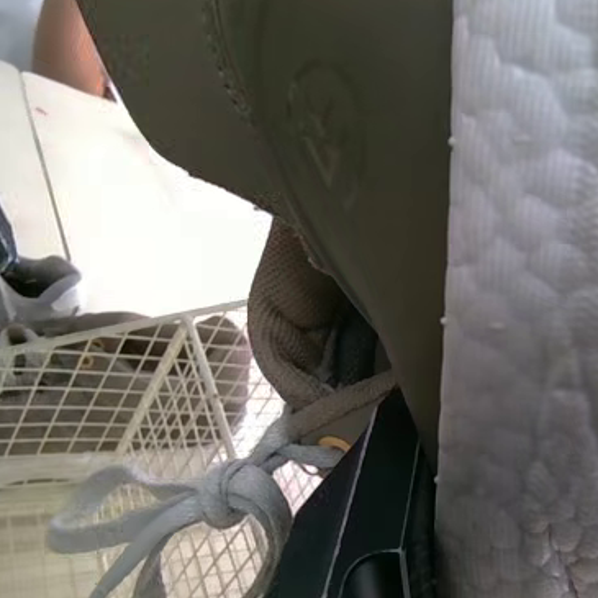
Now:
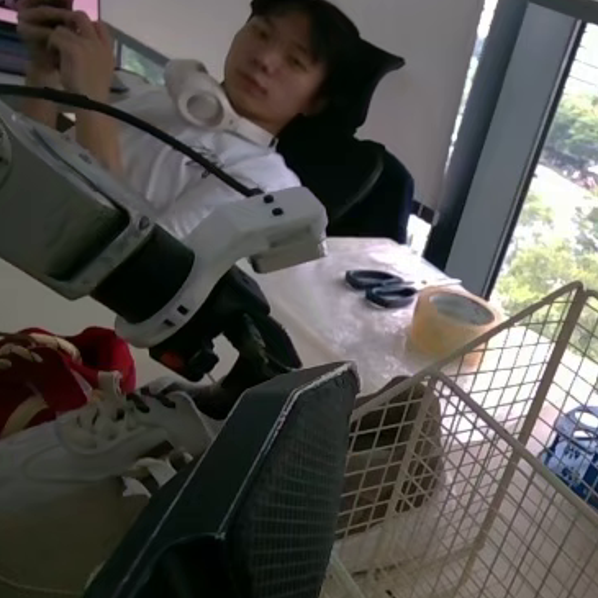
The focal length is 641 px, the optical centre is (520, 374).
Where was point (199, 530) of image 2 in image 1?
on the gripper
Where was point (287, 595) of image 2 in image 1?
on the gripper
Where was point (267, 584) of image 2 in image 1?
on the gripper
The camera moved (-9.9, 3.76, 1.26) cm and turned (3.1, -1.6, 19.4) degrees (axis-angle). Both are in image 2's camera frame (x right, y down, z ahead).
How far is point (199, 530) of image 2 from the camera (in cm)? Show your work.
Match in image 1: it moves with the camera, so can't triangulate
Estimated depth: about 5.8 cm
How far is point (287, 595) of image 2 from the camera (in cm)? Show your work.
Match in image 1: it moves with the camera, so can't triangulate
Estimated depth: about 7.2 cm
